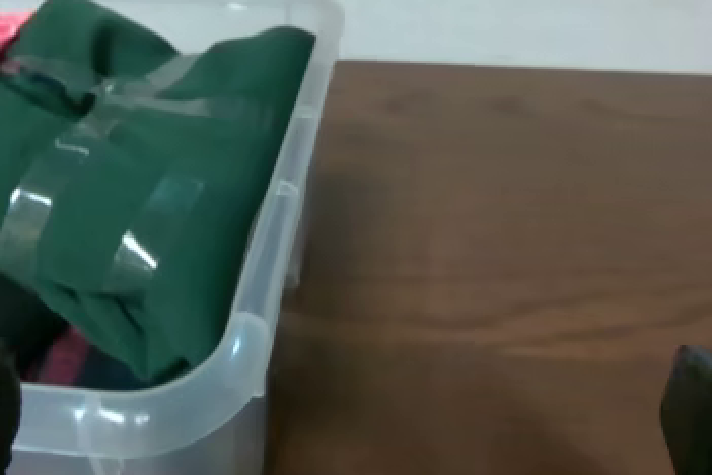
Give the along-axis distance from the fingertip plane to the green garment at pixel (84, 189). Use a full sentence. Projected onto the approach axis, the distance from the fingertips to the green garment at pixel (84, 189) comes to 4.2 inches.
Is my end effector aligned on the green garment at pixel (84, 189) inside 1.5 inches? no
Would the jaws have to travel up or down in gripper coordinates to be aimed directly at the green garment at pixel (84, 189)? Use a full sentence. For pointing at the green garment at pixel (84, 189), the required vertical shift in the gripper frame is down.
